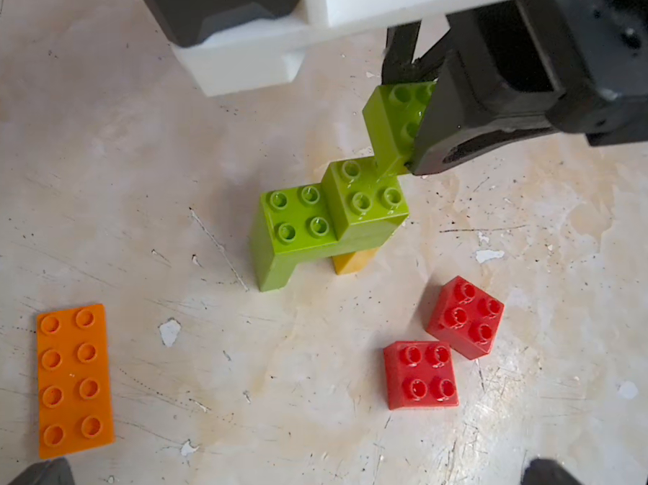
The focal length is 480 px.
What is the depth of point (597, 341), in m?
0.303
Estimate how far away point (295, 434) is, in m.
0.250
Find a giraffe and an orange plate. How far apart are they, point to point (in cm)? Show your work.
Giraffe: pixel (328, 221), depth ~ 23.5 cm
Orange plate: pixel (74, 381), depth ~ 23.2 cm
Gap in the image plane ~ 14.2 cm
Depth gap = 23.5 - 23.2 = 0.3 cm
Distance = sqrt(gap in the image plane**2 + depth gap**2) = sqrt(14.2**2 + 0.3**2) = 14.2 cm
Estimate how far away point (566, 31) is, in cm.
10.0
